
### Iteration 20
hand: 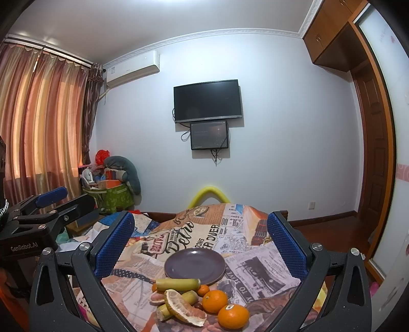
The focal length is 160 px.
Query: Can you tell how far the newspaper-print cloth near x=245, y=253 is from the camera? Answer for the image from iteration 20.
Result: The depth is 1.6ft.

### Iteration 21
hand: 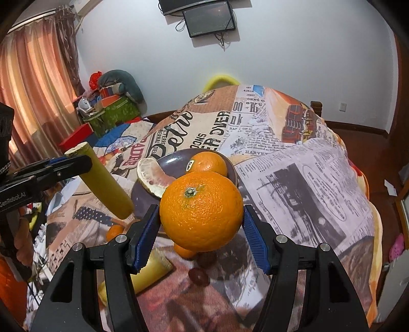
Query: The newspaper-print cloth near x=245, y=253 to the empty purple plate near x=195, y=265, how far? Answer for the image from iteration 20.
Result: Approximately 0.6ft.
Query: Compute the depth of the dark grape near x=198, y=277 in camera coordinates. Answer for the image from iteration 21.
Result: Maybe 0.5ft.
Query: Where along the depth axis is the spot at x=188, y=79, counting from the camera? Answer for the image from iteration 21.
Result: The depth is 4.4ft.
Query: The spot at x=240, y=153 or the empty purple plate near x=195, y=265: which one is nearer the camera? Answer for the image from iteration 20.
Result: The empty purple plate near x=195, y=265 is closer to the camera.
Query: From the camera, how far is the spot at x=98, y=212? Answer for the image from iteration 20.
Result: Approximately 3.7ft.
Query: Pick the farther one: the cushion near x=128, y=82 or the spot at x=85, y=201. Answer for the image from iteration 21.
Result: The cushion near x=128, y=82 sits farther back.
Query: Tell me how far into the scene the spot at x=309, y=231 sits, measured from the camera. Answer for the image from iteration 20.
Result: It's about 4.6ft away.
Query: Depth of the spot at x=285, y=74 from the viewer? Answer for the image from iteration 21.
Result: Estimated at 3.4ft.
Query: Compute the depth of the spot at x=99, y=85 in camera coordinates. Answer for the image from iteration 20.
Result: The camera is 6.0ft from the spot at x=99, y=85.
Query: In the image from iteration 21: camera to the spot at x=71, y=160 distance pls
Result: 0.4ft.
